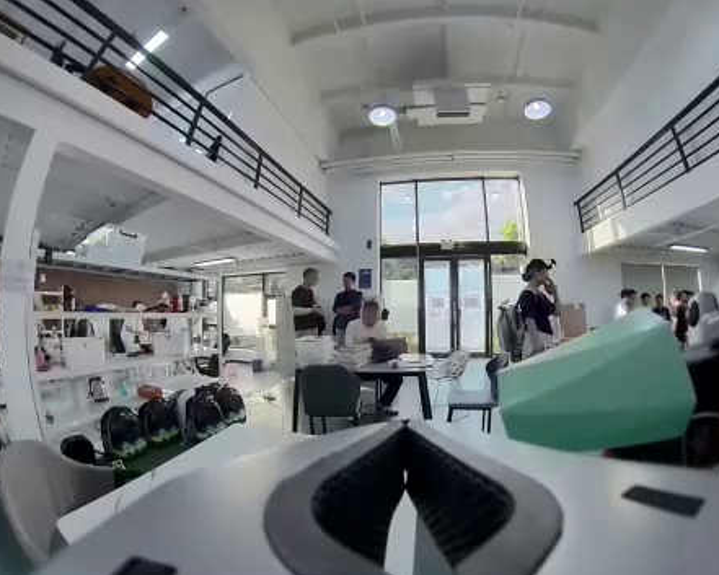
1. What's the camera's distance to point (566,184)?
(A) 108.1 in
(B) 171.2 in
B
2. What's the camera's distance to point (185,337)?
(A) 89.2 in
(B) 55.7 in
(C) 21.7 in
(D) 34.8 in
A
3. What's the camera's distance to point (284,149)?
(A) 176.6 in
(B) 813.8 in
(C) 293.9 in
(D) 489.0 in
A
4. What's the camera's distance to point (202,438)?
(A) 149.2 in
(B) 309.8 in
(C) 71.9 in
C
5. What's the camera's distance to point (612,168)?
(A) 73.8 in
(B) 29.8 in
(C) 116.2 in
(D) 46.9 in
C
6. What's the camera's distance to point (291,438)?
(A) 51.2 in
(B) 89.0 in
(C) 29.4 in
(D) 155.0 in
C
